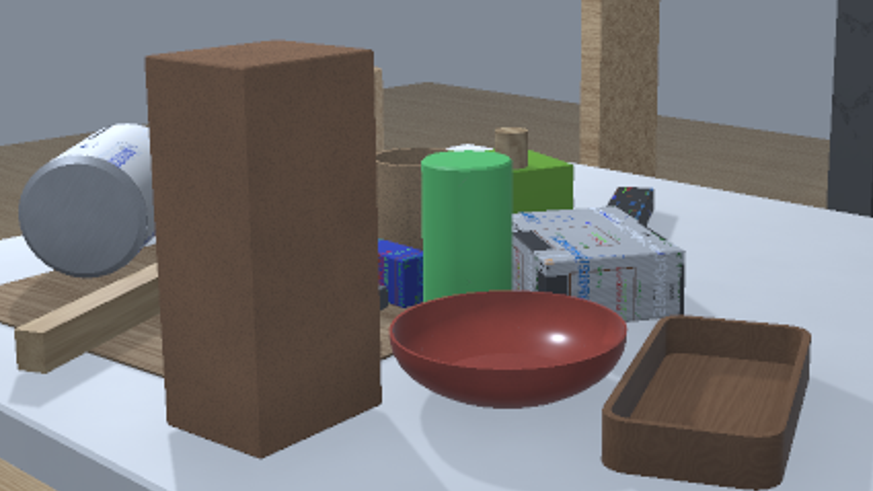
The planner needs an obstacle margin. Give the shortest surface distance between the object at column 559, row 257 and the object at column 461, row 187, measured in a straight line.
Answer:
About 0.4 inches.
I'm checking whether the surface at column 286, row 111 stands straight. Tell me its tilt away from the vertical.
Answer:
About 0°.
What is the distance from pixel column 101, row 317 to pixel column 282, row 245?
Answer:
About 7.3 inches.
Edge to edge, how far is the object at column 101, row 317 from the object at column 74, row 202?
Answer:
About 1.1 inches.
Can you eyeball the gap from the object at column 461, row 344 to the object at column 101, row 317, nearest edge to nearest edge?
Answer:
About 6.2 inches.
